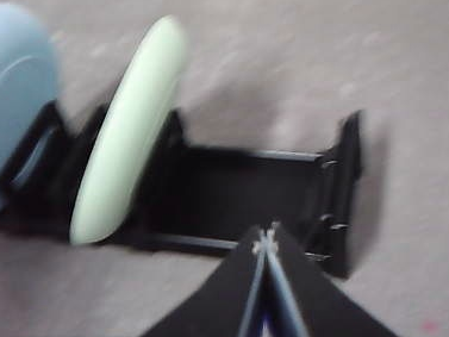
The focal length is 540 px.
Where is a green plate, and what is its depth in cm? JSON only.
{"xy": [129, 126], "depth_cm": 36.1}
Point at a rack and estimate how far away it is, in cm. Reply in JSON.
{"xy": [247, 192], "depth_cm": 50.8}
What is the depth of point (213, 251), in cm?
46.6
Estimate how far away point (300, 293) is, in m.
0.094
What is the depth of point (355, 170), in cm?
48.1
